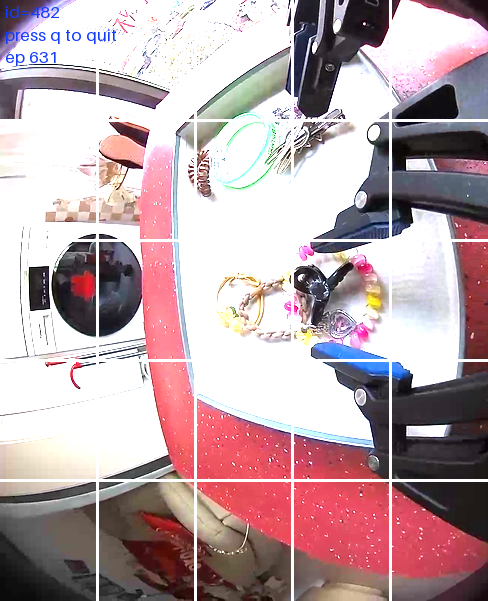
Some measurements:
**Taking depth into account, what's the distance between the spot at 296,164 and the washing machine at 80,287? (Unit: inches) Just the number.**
42.8

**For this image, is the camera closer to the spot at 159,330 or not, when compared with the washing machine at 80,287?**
Yes

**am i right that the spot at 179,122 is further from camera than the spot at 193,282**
Yes

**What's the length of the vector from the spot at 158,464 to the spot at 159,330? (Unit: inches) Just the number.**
35.9

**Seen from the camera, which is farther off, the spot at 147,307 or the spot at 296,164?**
spot at 147,307

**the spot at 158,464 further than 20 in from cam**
Yes

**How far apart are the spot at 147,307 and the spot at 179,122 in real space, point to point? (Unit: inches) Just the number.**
11.6

